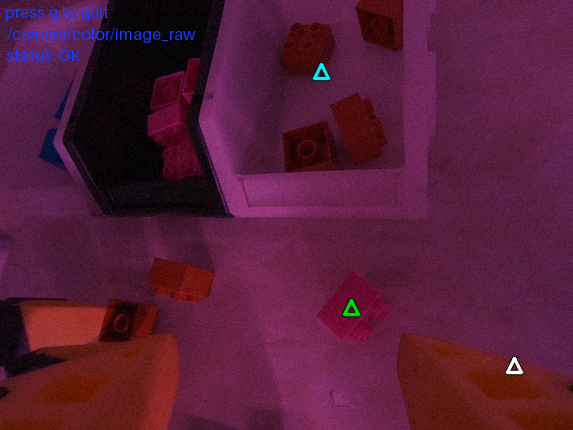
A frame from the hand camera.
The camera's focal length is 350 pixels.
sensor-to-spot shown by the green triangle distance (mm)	183
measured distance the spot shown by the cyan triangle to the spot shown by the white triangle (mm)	243
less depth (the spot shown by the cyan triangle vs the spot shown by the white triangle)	spot shown by the white triangle
